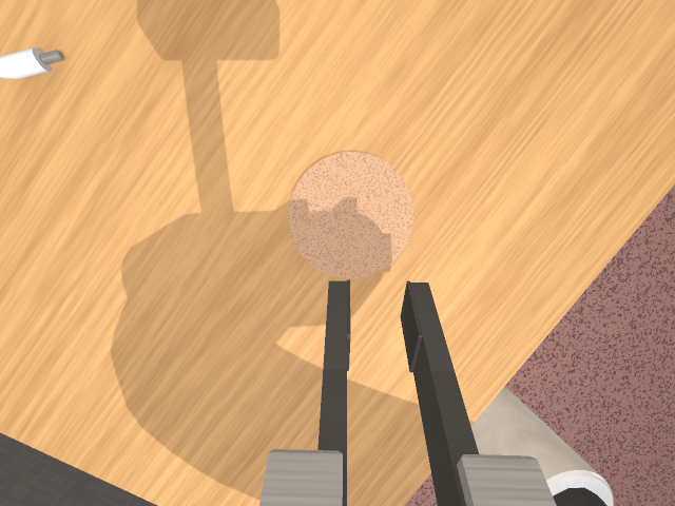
For the spot at pixel [277, 352] versus the spot at pixel [285, 2], the deeper object is the spot at pixel [277, 352].
In this image, the depth of the coaster at [350, 215] is roughly 0.224m.
The photo places the plug at [27, 63] at a depth of 0.180m.
The spot at pixel [93, 179] is at a depth of 0.205m.
The distance from the camera to the spot at pixel [178, 27] is 0.195m.
Between the coaster at [350, 215] and the plug at [27, 63], the distance is 0.205m.
The spot at pixel [205, 64] sits 0.200m from the camera.
